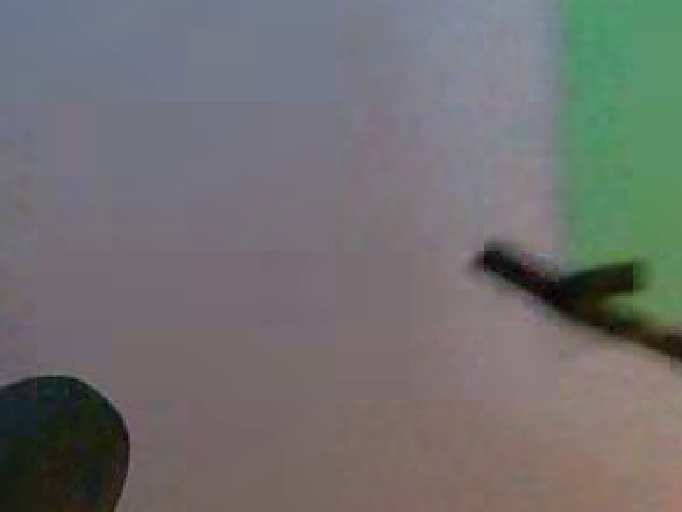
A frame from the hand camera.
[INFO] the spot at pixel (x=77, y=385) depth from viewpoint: 101 mm
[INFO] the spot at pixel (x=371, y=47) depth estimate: 350 mm
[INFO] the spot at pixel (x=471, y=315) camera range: 413 mm
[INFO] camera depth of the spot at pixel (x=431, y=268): 399 mm
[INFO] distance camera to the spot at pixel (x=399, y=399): 438 mm
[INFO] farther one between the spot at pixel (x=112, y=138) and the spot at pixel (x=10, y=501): The spot at pixel (x=112, y=138)
